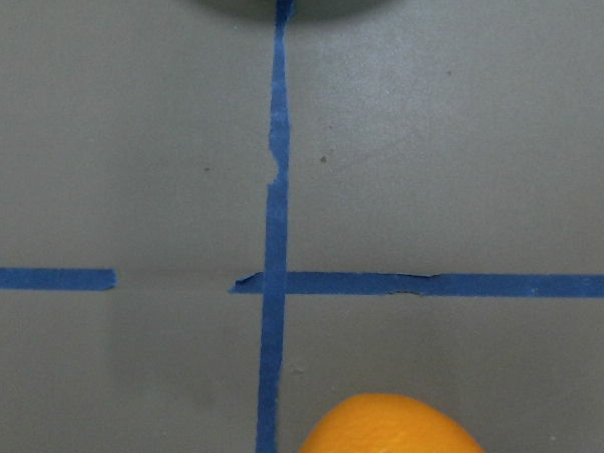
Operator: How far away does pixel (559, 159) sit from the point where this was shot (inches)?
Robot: 8.3 inches
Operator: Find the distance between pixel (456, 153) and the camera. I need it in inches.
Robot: 8.4 inches
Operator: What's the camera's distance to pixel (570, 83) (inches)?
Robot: 8.6 inches
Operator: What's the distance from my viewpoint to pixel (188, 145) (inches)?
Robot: 8.7 inches
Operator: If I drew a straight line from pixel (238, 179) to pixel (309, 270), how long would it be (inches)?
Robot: 2.1 inches
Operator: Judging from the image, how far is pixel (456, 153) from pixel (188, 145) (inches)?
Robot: 4.9 inches
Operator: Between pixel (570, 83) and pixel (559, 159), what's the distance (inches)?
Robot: 1.5 inches
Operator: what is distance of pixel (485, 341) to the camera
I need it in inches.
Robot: 7.8 inches
